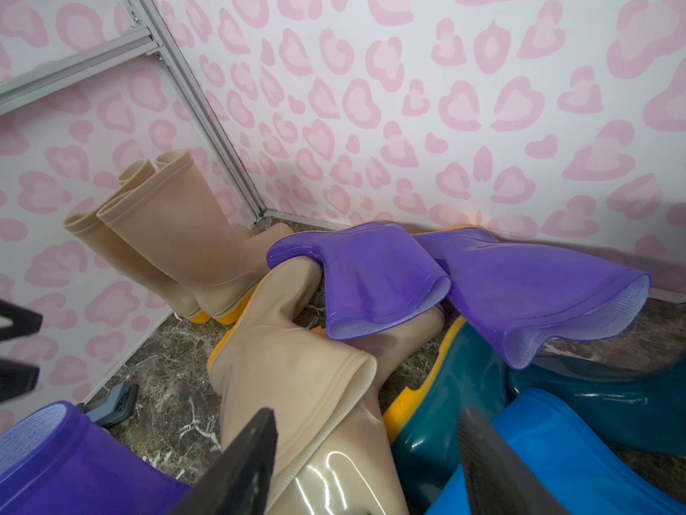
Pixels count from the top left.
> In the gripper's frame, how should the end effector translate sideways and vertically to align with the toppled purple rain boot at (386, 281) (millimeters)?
Right: 28 millimeters, then down: 119 millimeters
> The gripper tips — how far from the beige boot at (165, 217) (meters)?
0.434 meters
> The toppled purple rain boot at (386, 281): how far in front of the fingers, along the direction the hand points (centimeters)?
28.5 centimeters
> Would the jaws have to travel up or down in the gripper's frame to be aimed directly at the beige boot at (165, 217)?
Down
